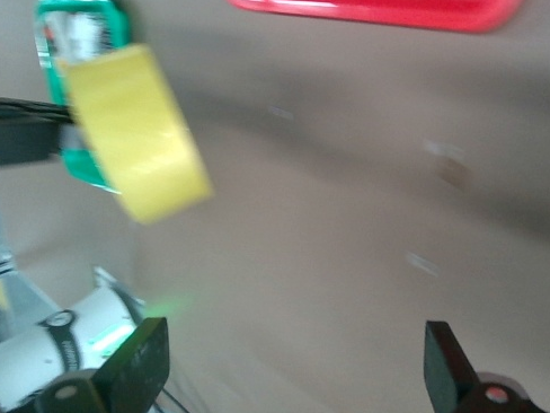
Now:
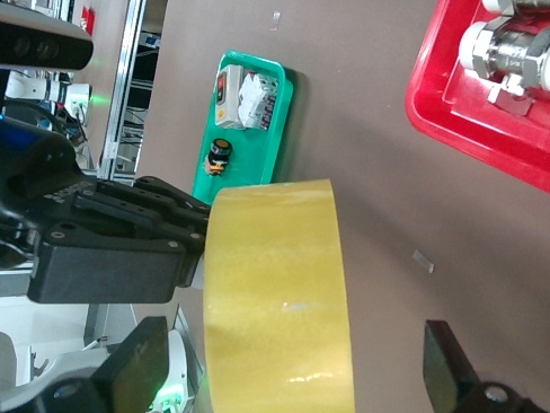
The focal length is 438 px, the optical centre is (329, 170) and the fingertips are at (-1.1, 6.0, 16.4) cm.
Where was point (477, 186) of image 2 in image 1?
[299, 36]
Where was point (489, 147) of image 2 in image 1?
[297, 1]
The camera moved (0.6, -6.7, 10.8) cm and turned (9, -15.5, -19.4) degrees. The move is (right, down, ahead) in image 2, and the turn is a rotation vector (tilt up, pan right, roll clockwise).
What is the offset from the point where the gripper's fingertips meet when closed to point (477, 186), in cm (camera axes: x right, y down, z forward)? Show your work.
Same point in image 1: (299, 36)
Lens distortion: small
Corrected for the turn = (299, 36) rotated by (-9, 15.5, 19.4) degrees = (451, 122)
Parallax in y = 122 - 186 = -64 px
Pixels from centre = 122 - 170 = -48 px
Depth = (focal length * move down - pixels from centre * move ahead) / parallax = (438 * (-6.7) - (-48) * 10.8) / (-64) = (-2934.6 - (-518.4)) / (-64) = -2416.2 / (-64) = 37.8 cm
Right of the camera = (x - centre x) * depth / focal length = (477 - 329) * 37.8 / 438 = 12.8 cm
Down from the camera = (y - centre y) * depth / focal length = (186 - 170) * 37.8 / 438 = 1.4 cm
From the fingertips = (right, down, depth) - fingertips = (12.8, 1.4, 37.8) - (-1.1, 6.0, 16.4) = (13.9, -4.6, 21.4) cm
Between the fingers? no
